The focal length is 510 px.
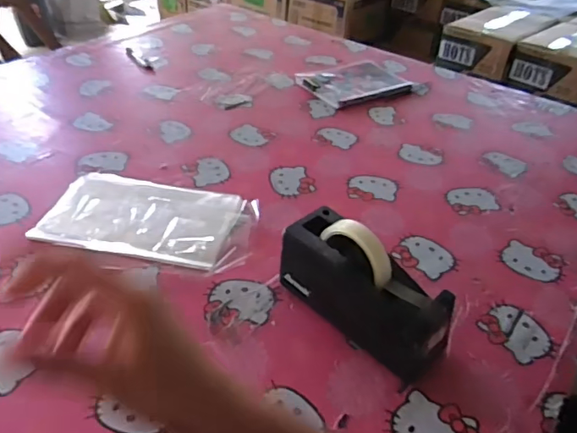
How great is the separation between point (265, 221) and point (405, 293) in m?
0.269

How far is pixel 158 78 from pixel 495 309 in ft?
2.728

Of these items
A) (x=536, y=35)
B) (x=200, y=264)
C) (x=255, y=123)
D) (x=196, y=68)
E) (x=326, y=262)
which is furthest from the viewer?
(x=536, y=35)

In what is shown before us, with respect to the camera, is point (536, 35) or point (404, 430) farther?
point (536, 35)

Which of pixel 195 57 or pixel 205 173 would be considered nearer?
pixel 205 173

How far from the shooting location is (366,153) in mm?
917

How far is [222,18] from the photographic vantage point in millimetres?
1435

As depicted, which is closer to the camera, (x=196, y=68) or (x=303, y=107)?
(x=303, y=107)

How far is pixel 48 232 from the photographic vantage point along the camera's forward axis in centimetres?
69.3

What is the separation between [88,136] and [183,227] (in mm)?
324

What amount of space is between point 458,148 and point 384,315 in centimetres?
51.4

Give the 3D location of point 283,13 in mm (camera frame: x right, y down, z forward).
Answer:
(-26, -976, 2470)

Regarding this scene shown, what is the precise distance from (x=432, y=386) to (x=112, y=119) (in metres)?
0.732

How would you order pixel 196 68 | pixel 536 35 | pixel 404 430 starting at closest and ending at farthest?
pixel 404 430 < pixel 196 68 < pixel 536 35

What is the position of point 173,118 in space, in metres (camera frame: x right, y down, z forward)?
(-0.219, -0.186, 0.974)

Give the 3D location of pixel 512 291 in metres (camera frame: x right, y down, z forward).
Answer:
(0.288, 0.096, 0.659)

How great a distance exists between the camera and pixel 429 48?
2.303 metres

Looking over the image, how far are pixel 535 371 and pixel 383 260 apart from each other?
0.214m

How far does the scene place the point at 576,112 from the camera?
112.0cm

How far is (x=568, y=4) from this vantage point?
6.814ft

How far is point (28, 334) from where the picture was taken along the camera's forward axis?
0.281m

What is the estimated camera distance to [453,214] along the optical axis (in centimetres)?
78.5

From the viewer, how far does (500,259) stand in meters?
0.717
